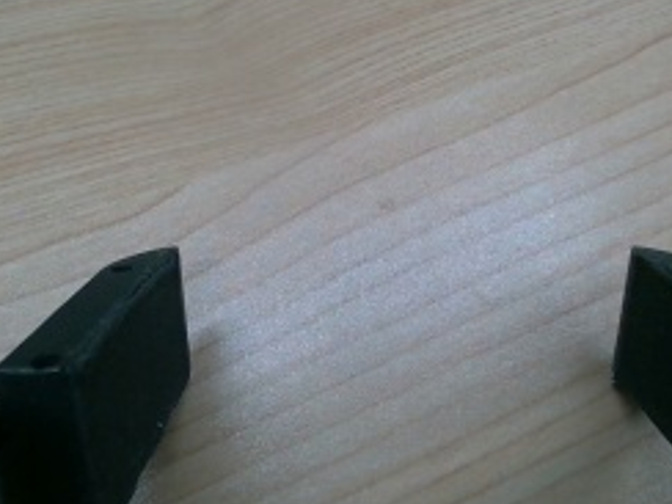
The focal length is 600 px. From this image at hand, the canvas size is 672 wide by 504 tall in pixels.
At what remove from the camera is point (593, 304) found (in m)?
0.109

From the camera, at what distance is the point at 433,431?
0.325ft

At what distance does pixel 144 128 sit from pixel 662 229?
0.359 ft

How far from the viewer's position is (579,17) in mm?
146

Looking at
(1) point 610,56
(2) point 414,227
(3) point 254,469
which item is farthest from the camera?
(1) point 610,56

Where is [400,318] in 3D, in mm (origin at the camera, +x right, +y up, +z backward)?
(12, -12, -109)

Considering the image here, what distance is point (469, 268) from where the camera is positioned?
113 millimetres

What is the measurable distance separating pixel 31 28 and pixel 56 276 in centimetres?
7.1

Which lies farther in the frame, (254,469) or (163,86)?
(163,86)

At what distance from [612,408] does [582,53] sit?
84 millimetres

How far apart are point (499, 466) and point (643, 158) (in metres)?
0.073

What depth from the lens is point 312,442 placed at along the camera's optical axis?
99 mm

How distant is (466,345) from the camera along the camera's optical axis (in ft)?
0.348

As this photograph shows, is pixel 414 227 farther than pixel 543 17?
No

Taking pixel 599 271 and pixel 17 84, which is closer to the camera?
pixel 599 271

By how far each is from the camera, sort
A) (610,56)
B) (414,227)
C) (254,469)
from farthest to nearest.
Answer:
(610,56) > (414,227) > (254,469)

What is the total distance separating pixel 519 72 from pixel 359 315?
0.071m

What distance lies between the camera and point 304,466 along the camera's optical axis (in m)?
0.097

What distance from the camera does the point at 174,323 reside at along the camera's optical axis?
8.0 cm

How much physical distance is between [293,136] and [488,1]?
2.53 inches

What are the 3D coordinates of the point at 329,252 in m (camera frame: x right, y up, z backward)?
(-0.001, 0.000, -0.115)

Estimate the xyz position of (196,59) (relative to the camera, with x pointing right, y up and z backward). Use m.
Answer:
(-0.033, 0.045, -0.141)

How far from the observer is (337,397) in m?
0.102
